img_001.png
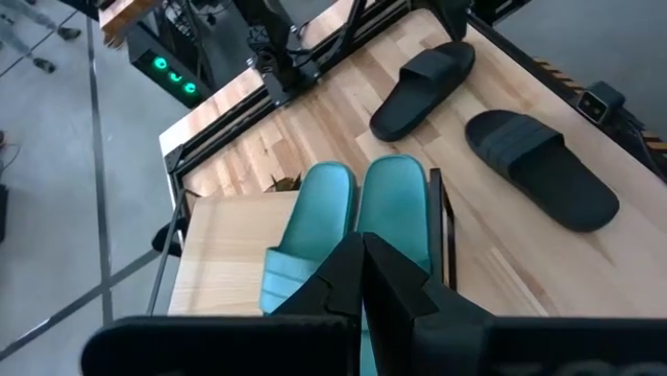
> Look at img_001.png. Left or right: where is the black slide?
right
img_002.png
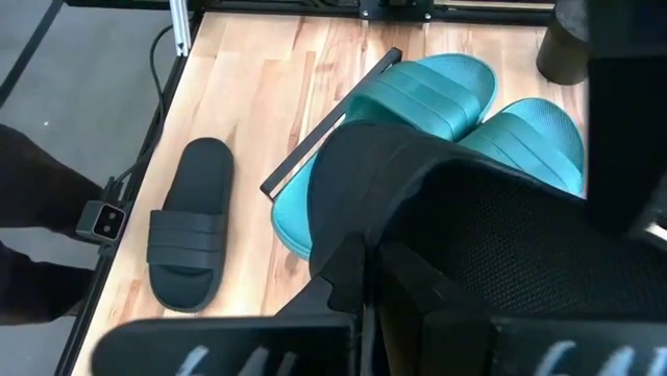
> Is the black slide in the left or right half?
left
